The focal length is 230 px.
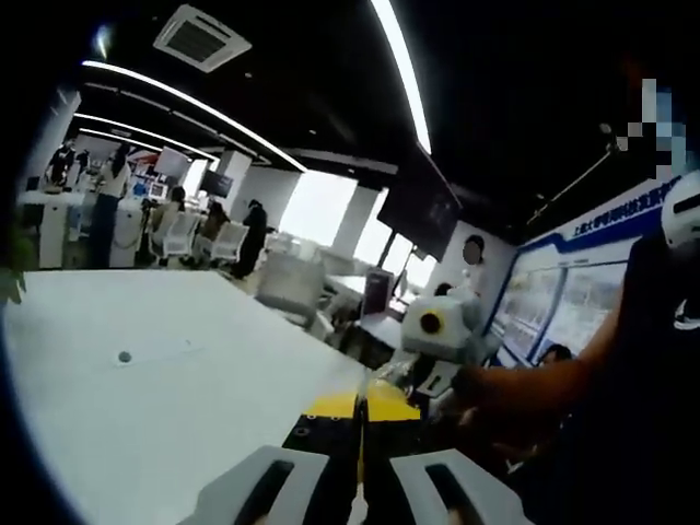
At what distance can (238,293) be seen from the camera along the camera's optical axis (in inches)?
39.43

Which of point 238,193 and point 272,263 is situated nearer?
point 272,263

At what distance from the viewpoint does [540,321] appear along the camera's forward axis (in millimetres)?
1968

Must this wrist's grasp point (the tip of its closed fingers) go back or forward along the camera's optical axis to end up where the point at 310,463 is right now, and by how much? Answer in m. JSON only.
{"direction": "back", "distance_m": 0.072}

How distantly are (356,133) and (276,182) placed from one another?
122.10 inches

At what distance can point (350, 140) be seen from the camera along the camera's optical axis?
3.473 m

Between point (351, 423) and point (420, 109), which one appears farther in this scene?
point (420, 109)

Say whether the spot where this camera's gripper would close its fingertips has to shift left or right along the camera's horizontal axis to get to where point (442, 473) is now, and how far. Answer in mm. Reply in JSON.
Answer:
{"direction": "right", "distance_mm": 26}

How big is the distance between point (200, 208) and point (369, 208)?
3.479m

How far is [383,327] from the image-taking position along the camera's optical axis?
1.036 metres

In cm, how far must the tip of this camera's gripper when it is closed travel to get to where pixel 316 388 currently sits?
54.5

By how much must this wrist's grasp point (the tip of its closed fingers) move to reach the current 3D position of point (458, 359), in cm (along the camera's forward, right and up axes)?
(10.6, 10.8, -2.9)

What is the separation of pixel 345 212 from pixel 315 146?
66.48 inches

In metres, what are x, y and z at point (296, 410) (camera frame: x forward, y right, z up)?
(0.485, -0.157, -0.297)

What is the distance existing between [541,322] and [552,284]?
458mm

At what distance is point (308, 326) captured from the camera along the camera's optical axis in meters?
1.646

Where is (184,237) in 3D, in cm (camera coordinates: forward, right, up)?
(217.6, -217.9, 60.0)

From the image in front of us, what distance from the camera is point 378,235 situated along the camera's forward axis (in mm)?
4919

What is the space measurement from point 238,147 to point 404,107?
4.659 m

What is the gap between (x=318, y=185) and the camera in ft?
17.161

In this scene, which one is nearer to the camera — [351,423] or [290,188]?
[351,423]

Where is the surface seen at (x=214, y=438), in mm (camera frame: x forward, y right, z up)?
(296, -273, -280)

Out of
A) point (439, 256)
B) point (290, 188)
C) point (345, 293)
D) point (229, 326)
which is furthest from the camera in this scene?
point (290, 188)

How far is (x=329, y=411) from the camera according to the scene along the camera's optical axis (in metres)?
0.089

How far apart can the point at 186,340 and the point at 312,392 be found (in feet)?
1.292

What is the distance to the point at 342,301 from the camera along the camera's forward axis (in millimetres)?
2351

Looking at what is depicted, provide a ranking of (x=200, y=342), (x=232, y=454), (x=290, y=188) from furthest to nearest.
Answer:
(x=290, y=188)
(x=200, y=342)
(x=232, y=454)
